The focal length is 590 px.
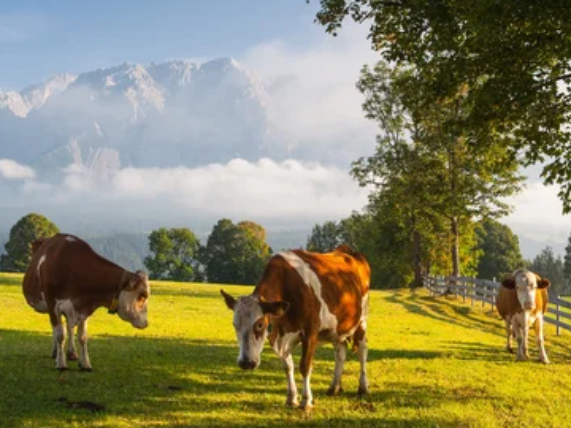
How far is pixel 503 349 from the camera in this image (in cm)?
1850

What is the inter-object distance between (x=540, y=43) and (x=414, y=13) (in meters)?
3.32

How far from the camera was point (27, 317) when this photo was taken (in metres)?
20.8

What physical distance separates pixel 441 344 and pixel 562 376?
18.7 feet

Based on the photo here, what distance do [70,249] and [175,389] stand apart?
326 cm

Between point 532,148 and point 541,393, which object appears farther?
point 532,148

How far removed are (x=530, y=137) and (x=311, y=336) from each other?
28.2 ft

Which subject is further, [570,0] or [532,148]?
[532,148]

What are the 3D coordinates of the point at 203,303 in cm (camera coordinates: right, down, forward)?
(-435, 478, 3219)

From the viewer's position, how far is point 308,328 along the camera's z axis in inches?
350

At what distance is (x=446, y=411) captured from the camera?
30.2 ft

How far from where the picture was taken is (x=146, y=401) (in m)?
9.10

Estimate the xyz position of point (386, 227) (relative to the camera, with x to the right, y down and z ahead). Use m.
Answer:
(9.21, 1.20, 53.23)

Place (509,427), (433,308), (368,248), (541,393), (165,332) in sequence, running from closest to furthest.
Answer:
(509,427)
(541,393)
(165,332)
(433,308)
(368,248)

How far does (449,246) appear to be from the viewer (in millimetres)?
47192

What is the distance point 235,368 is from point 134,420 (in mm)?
4460

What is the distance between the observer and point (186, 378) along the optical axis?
11125 millimetres

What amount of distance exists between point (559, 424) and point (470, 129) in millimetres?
7498

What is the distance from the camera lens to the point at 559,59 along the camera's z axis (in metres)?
13.0

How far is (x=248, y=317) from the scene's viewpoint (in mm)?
8256

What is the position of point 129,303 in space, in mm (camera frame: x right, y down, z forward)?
(-2952, 1690, 11452)

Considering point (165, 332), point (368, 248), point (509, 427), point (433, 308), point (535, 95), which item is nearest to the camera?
point (509, 427)

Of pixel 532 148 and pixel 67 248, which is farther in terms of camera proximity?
pixel 532 148
